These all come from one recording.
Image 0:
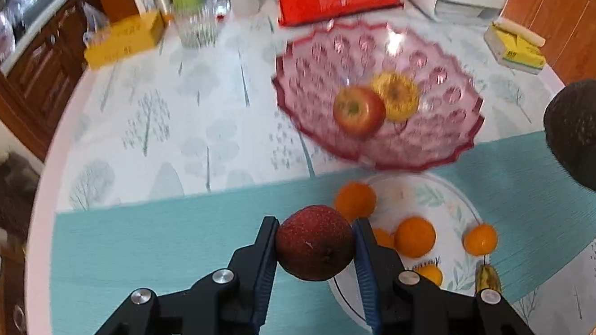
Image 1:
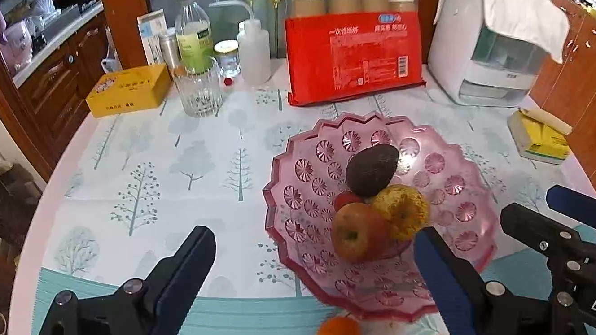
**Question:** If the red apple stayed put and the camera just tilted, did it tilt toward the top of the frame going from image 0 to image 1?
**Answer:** Yes

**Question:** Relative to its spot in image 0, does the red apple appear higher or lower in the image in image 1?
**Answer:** Lower

